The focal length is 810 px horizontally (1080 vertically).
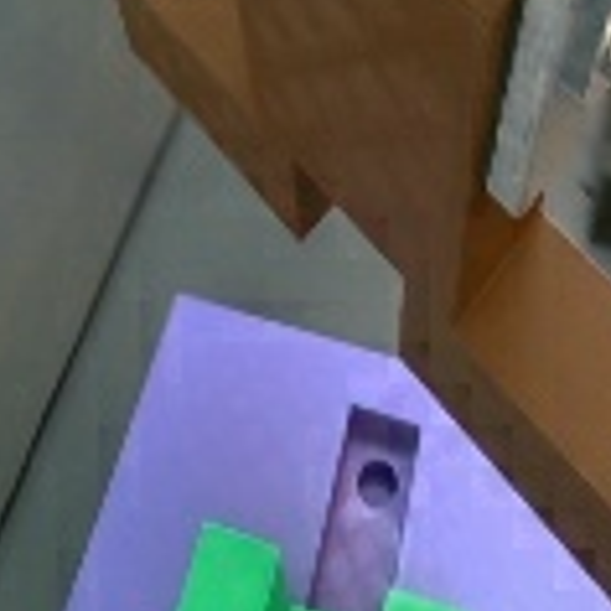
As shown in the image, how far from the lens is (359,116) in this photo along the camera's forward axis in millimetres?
160

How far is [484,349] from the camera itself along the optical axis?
0.178m

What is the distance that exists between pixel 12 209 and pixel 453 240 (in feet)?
1.148

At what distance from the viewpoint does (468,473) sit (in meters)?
0.367

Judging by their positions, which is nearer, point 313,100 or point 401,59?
point 401,59

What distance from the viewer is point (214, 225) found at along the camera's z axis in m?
0.505

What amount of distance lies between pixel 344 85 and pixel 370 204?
2.7 cm

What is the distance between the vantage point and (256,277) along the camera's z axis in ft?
1.596

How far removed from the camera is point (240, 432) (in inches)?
15.10

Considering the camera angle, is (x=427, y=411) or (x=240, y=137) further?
(x=427, y=411)

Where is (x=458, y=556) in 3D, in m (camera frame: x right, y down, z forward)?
(0.065, 0.079, 0.352)

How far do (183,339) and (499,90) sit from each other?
29.5cm

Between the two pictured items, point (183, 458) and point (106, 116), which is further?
point (106, 116)

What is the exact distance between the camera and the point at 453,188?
0.147m

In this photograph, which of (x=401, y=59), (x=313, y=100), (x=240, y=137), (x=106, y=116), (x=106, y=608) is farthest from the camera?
(x=106, y=116)

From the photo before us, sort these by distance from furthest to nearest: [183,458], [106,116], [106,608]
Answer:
[106,116] → [183,458] → [106,608]

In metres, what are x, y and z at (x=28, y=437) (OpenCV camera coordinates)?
(-0.146, 0.051, 0.442)

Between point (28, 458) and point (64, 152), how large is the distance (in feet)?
0.432

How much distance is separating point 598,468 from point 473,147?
0.064m

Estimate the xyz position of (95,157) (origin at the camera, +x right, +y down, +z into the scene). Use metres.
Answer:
(-0.127, -0.068, 0.492)

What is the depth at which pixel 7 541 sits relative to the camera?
42.9cm

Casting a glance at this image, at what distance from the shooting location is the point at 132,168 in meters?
0.510

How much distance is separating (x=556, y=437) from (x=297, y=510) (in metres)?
0.208
